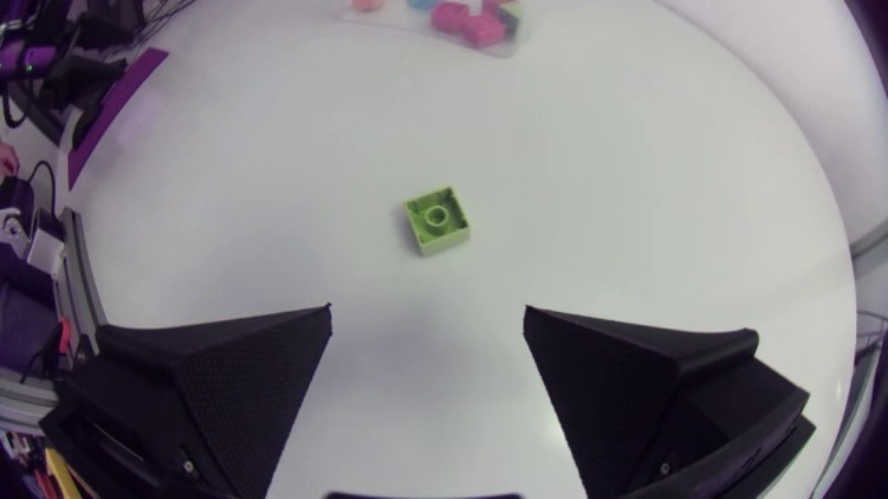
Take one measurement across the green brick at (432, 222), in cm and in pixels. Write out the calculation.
Physical size ≈ 3.5 cm
Endpoints: (412, 230), (463, 211)
Size in the image = √((463 - 412)² + (230 - 211)²) = 54 px
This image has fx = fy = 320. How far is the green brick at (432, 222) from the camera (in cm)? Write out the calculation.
Depth = focal length · physical size / size in the image = 320 · 3.5 / 54 = 20.7 cm
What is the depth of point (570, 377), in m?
0.072
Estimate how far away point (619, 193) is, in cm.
20.9
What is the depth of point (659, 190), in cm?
20.7
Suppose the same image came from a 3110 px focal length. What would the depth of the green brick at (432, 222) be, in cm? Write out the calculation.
Depth = focal length · physical size / size in the image = 3110 · 3.5 / 54 = 201.6 cm
